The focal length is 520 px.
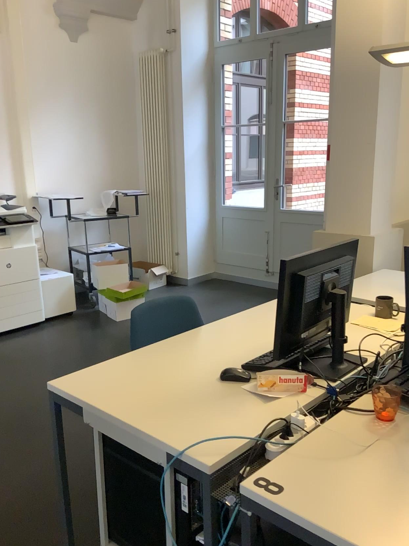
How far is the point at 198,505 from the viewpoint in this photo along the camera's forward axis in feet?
4.94

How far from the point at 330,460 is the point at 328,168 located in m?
2.72

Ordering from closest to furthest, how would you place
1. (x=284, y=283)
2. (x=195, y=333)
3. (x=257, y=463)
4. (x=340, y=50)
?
1. (x=257, y=463)
2. (x=284, y=283)
3. (x=195, y=333)
4. (x=340, y=50)

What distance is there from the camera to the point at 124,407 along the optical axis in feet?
5.54

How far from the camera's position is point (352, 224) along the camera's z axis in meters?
3.63

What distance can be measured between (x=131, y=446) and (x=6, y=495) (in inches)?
45.1

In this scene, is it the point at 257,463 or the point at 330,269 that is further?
the point at 330,269

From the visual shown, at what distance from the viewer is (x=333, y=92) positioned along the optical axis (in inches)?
140

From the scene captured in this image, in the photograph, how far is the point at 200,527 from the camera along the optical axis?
1519 mm

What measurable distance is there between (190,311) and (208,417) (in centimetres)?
95

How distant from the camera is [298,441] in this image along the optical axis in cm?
147

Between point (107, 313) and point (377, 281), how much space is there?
107 inches

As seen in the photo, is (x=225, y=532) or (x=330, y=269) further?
(x=330, y=269)

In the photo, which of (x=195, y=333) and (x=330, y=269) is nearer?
(x=330, y=269)

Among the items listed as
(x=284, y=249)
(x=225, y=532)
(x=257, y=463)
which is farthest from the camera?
(x=284, y=249)

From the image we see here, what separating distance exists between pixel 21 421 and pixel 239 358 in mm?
1631

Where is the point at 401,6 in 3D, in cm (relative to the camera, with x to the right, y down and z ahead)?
(125, -169, 332)

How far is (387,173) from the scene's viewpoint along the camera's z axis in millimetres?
3501

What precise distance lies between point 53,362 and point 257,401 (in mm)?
2614

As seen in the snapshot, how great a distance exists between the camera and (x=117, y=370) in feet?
6.43

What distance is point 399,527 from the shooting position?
1111mm

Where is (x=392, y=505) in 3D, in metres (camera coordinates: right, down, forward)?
(0.43, 0.53, 1.18)

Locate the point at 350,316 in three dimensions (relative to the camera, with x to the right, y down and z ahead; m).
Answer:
(0.71, 0.21, 2.54)
